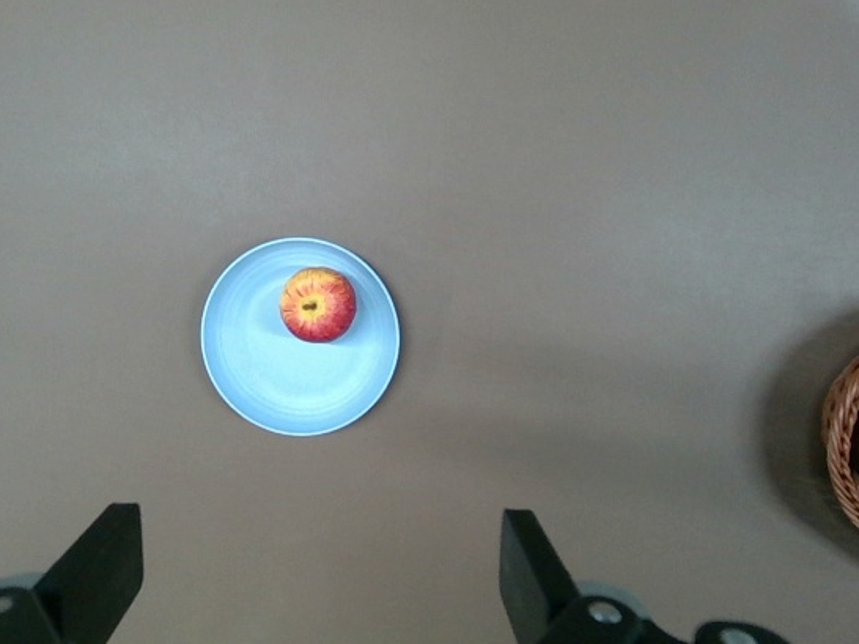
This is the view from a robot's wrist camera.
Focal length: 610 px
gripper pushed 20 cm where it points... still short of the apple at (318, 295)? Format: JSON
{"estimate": true}
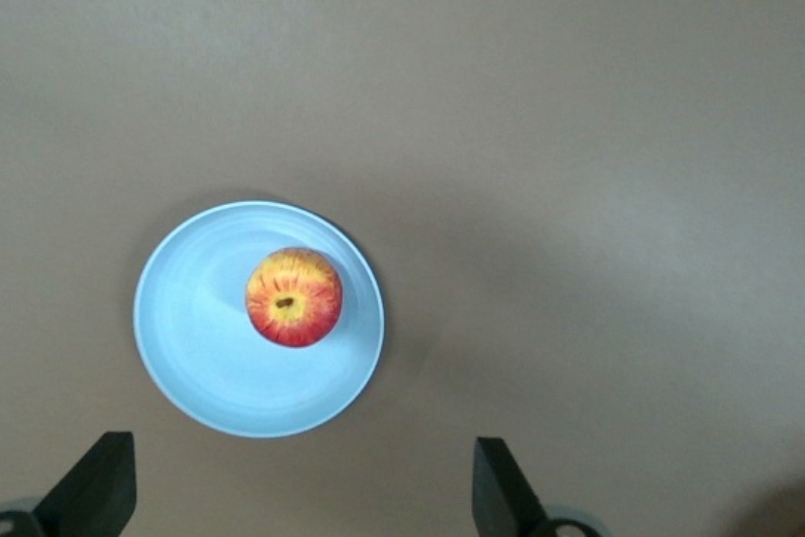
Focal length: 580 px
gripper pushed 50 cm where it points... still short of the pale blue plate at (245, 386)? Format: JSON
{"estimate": false}
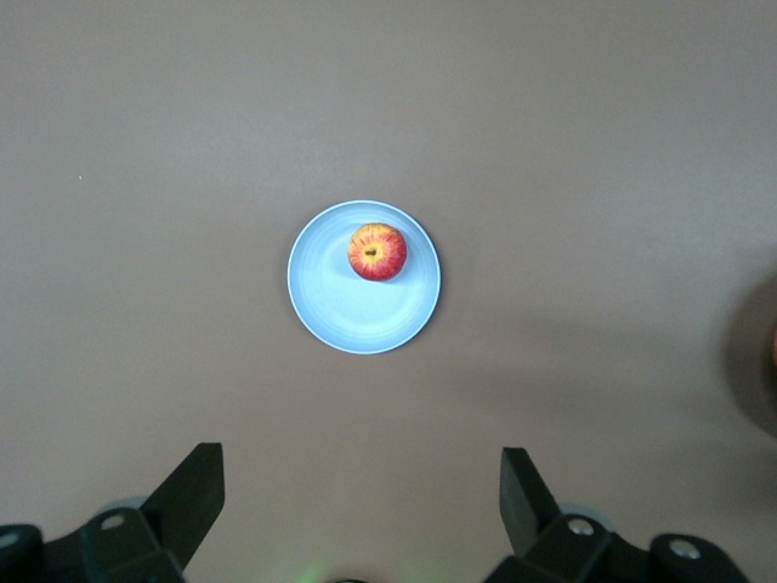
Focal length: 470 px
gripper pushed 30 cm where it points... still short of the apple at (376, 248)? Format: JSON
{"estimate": true}
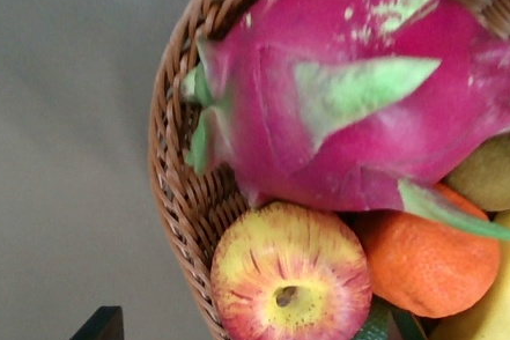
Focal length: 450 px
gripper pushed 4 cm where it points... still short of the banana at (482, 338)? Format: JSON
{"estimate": true}
